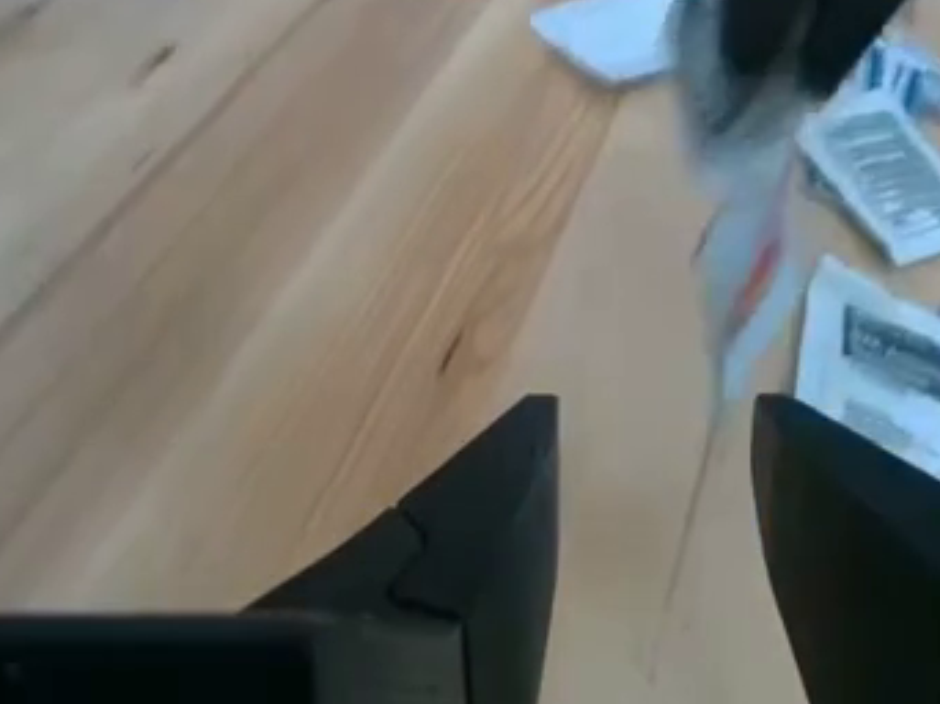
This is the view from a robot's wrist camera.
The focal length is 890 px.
Input: The white printed packet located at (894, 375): move left or right to align with the gripper?
1: right
2: left
Output: 2
Input: Would moving the gripper ahead by 0.06m leave its fingertips short of the white printed packet?
1: No
2: Yes
Output: 2
